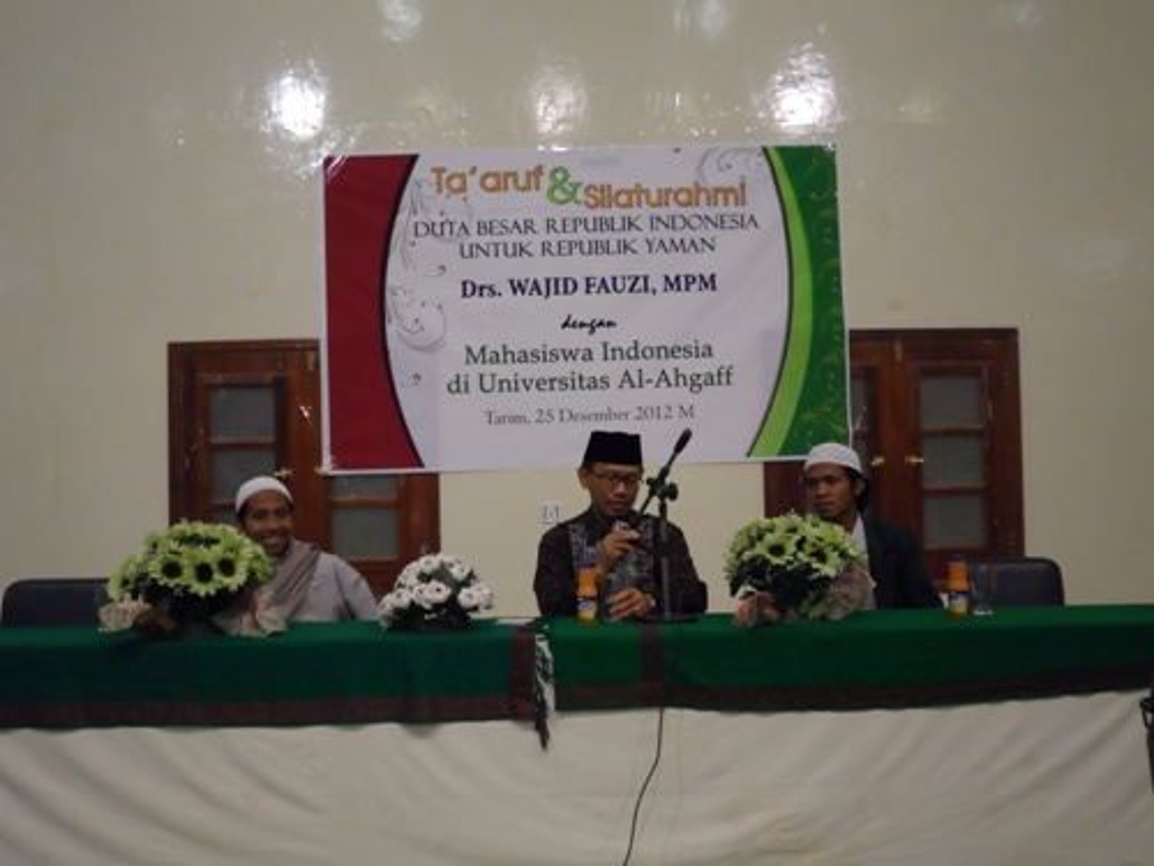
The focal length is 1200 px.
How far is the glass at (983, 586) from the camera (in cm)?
328.0
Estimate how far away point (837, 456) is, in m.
3.634
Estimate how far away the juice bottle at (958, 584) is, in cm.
327.0
